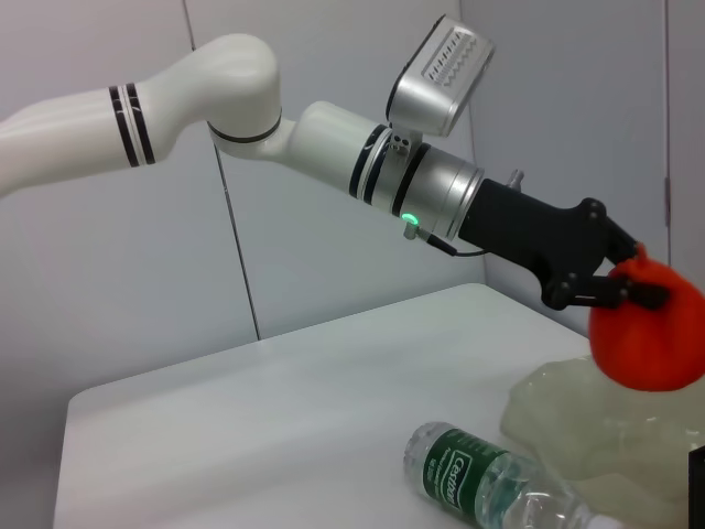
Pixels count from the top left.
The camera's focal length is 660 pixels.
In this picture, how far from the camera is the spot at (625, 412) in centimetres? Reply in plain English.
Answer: I'd estimate 62.3 cm.
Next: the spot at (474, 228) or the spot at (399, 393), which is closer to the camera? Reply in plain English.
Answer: The spot at (474, 228) is closer.
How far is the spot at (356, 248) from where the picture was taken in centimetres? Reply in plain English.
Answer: I'd estimate 98.1 cm.
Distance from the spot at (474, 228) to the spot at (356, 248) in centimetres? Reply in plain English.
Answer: 52.4 cm
